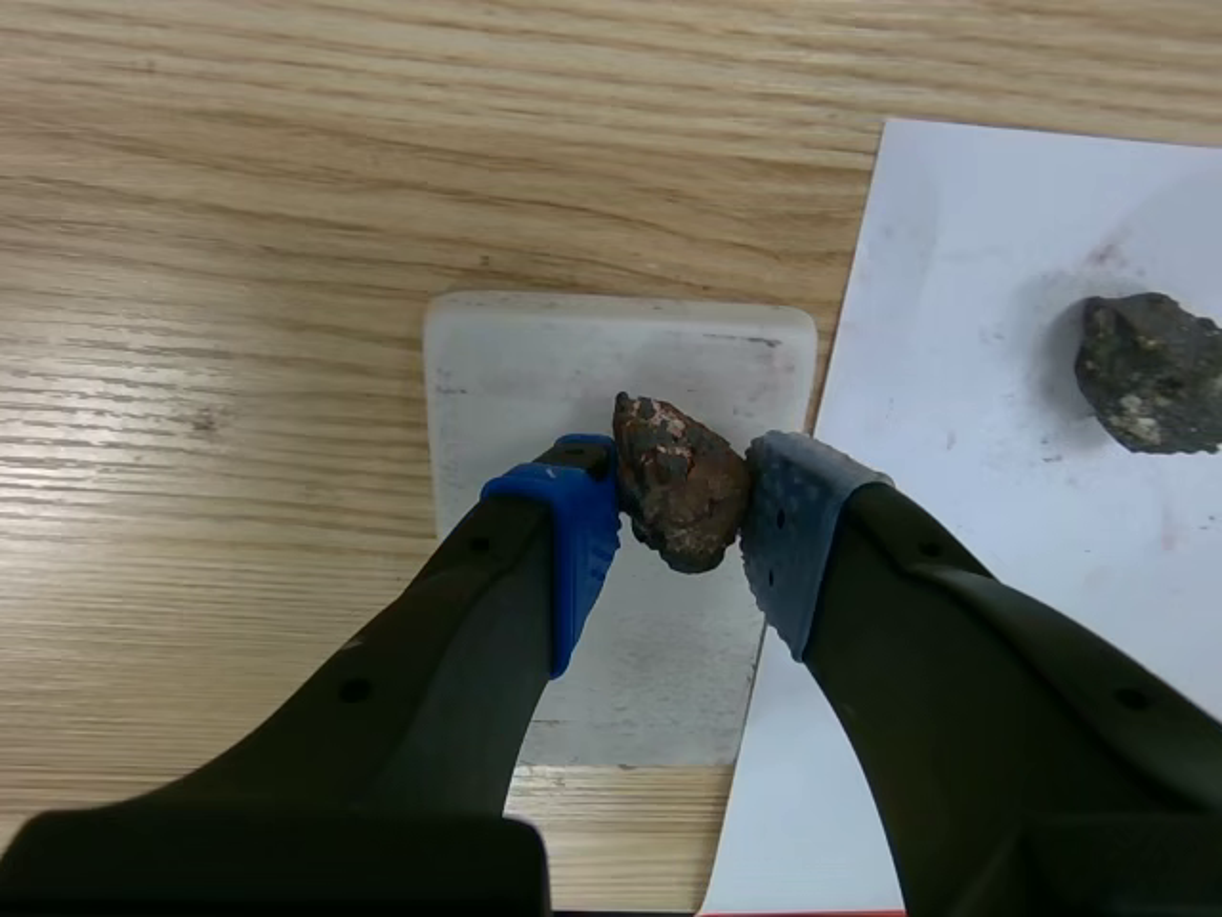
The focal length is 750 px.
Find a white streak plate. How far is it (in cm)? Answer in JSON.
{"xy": [575, 383], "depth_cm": 11.7}
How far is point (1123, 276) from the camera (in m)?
0.126
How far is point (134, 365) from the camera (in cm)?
12.7
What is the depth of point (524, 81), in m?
0.109
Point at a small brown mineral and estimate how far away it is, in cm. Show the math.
Pixel: (678, 484)
Endpoints: (617, 449), (738, 530)
Span in pixels = sqrt((738 - 617)^2 + (530 - 449)^2) = 146 px
Physical span: about 2.5 cm
Depth = focal length * physical span / span in pixels = 750 * 2.5 / 146 = 12.8 cm
